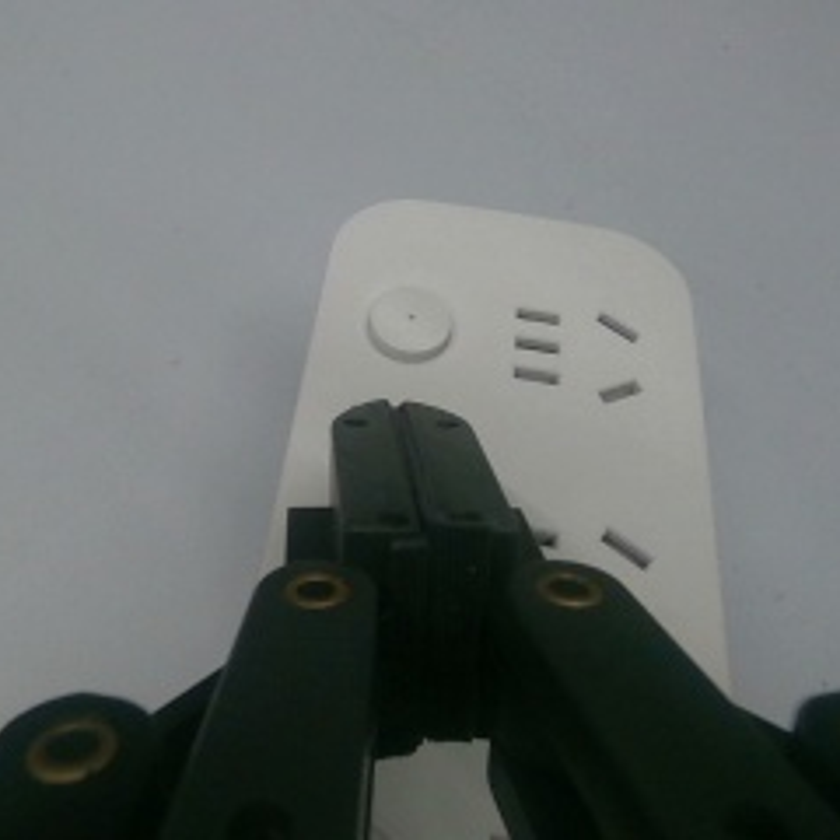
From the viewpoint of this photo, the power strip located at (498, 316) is 13 cm away.
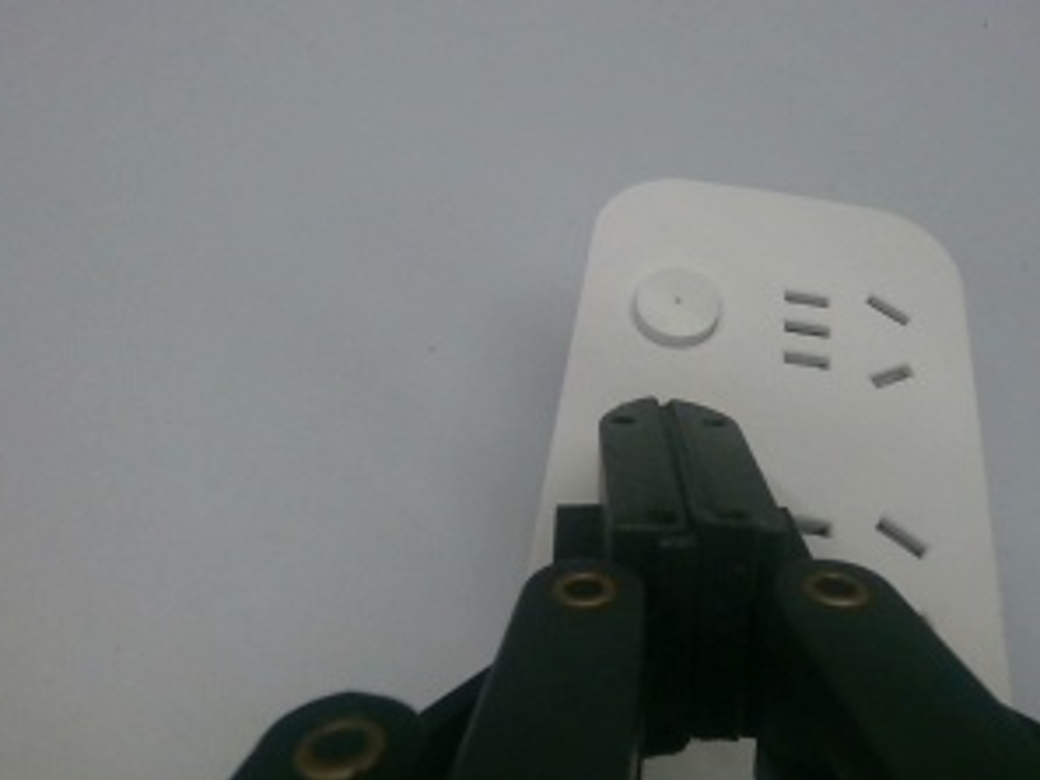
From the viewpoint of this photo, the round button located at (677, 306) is 13 cm away.
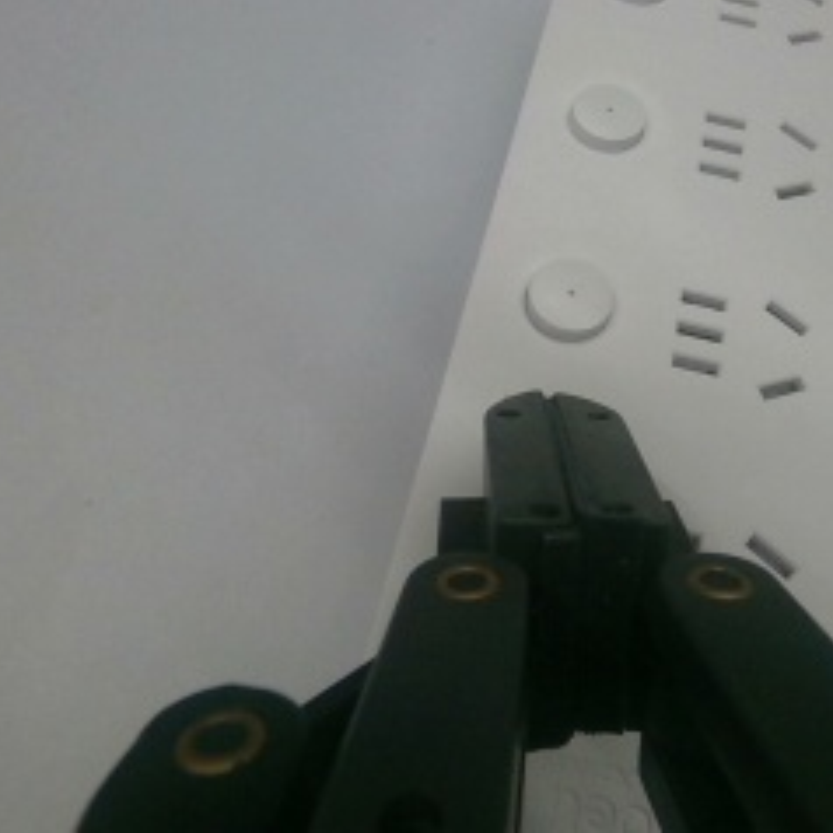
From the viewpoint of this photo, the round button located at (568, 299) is 12 cm away.
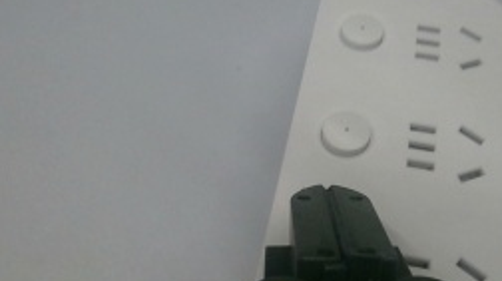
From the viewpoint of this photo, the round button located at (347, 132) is 12 cm away.
